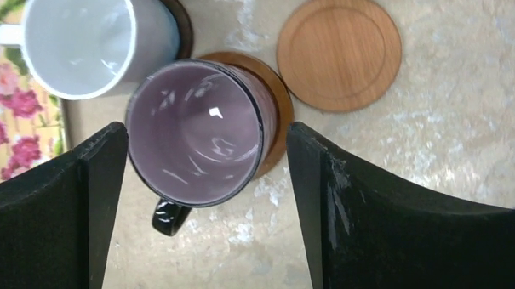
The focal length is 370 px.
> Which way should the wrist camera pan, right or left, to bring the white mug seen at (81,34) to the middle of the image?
left
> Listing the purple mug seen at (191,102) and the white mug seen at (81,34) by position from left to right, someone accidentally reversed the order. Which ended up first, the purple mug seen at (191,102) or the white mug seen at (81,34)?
the purple mug
